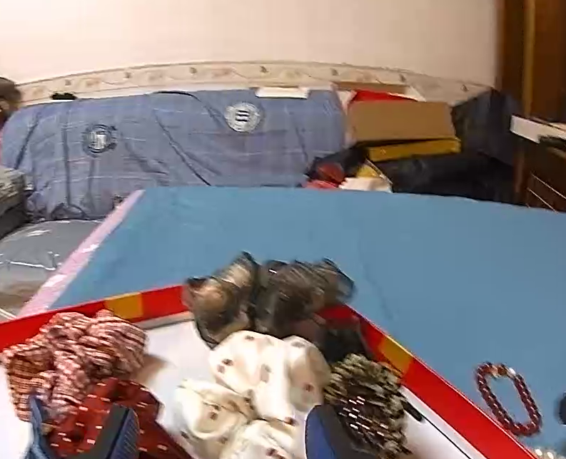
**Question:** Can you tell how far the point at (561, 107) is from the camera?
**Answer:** About 128.3 centimetres.

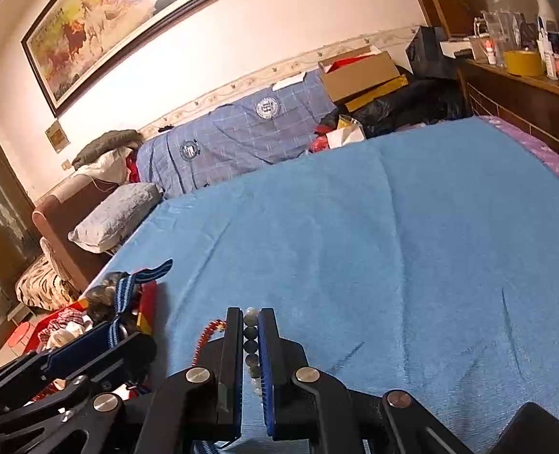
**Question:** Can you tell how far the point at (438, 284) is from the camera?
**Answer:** About 24.5 centimetres.

